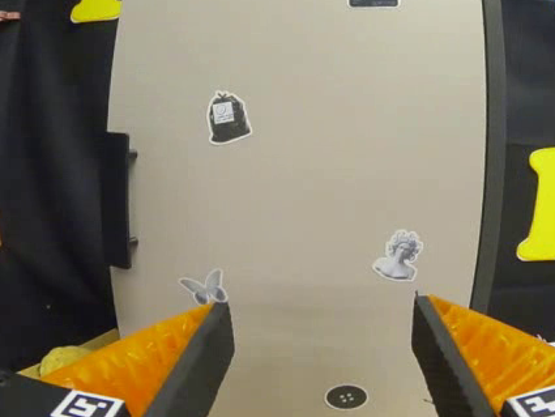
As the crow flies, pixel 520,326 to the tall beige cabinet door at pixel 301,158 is seventy-eight centimetres.
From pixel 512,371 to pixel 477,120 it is twenty-two centimetres.
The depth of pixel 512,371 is nine centimetres.
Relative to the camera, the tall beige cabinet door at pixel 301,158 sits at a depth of thirty-one centimetres.
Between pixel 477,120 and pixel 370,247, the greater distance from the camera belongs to pixel 370,247.
